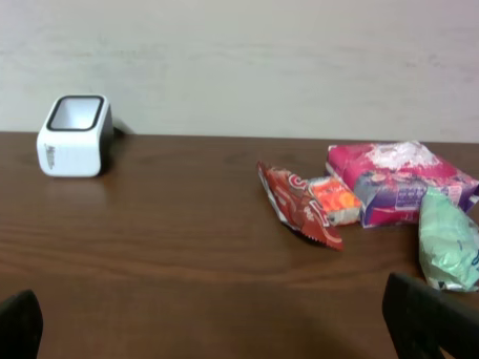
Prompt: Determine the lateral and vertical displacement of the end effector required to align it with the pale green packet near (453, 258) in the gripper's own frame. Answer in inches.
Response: 8.4 inches to the right and 4.1 inches down

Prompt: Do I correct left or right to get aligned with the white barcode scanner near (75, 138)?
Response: Left

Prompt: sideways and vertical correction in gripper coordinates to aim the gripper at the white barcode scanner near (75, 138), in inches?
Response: 6.8 inches to the left and 2.2 inches down

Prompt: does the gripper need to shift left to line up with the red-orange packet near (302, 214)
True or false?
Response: False

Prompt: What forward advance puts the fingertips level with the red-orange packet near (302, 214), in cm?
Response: About 24.6 centimetres

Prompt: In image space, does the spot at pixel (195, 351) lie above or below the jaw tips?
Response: Below

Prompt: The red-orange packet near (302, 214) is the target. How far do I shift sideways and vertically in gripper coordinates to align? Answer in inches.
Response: 4.1 inches to the right and 4.1 inches down

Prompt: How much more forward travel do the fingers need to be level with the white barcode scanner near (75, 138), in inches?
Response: About 14.5 inches

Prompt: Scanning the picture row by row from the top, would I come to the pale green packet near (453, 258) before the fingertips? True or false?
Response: True

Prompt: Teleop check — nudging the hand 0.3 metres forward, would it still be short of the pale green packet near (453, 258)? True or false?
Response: False

